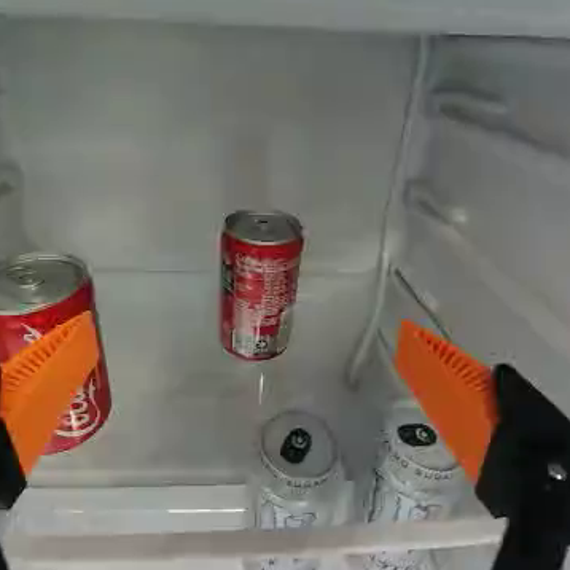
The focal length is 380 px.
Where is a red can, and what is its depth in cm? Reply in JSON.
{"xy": [261, 242], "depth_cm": 24.3}
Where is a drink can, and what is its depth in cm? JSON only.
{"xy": [293, 495], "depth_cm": 22.7}
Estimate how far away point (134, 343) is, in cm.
43.3
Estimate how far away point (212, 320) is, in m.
0.431
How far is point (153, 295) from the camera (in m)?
0.413
